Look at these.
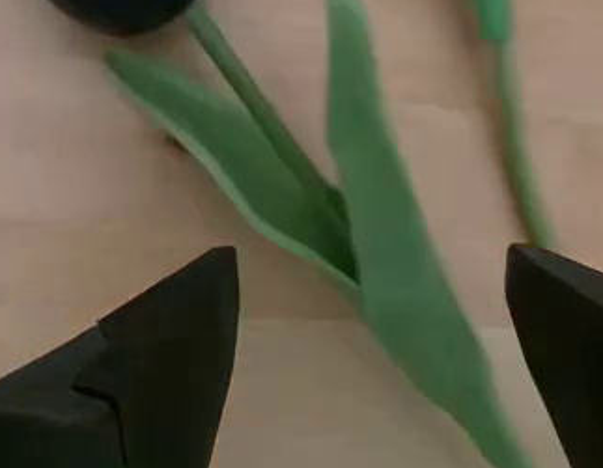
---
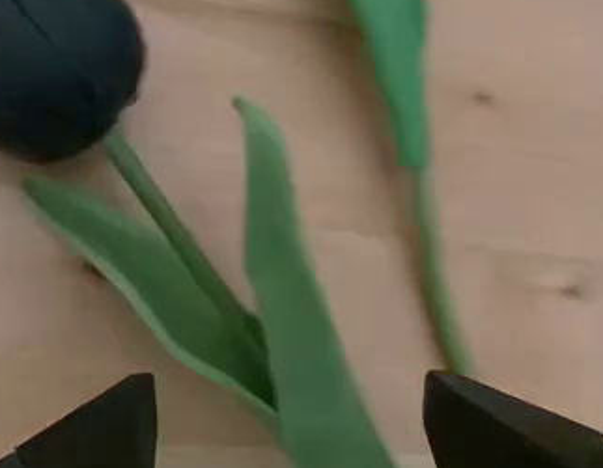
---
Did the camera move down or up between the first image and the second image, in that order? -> Up.
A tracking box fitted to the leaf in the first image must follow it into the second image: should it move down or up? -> Down.
